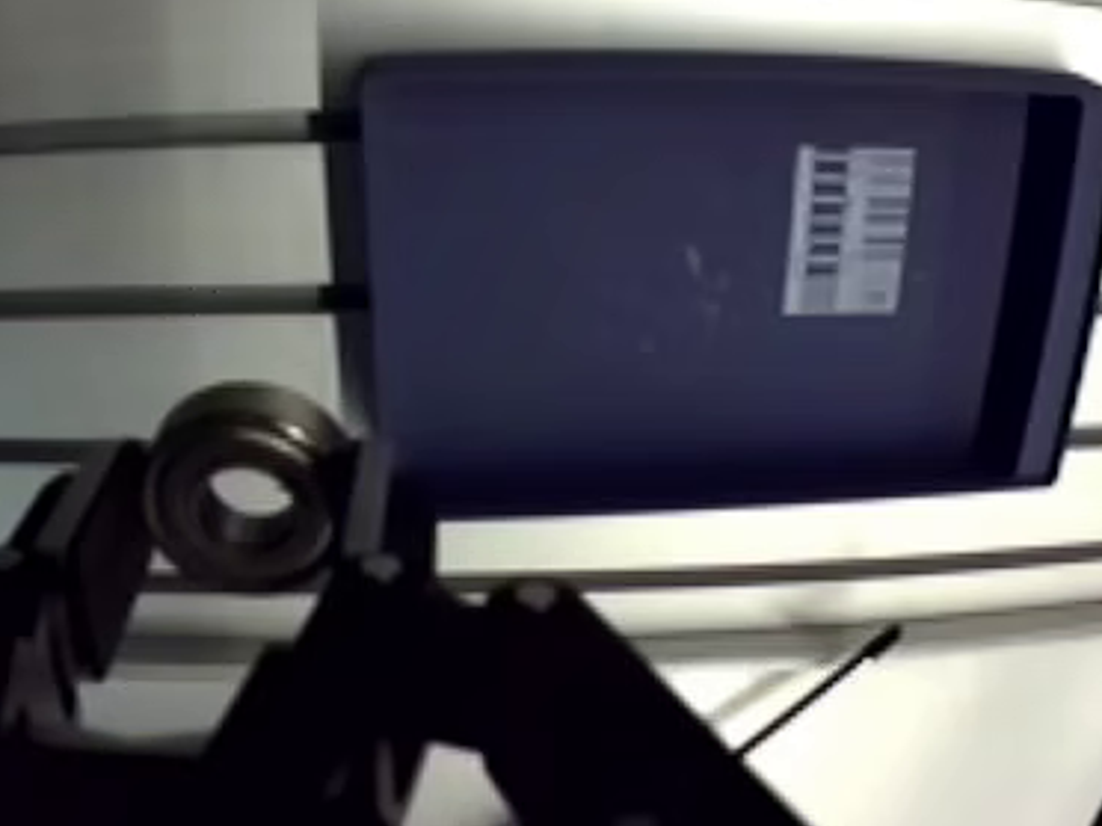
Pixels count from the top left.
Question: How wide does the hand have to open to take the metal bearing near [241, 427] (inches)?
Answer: 1.1 inches

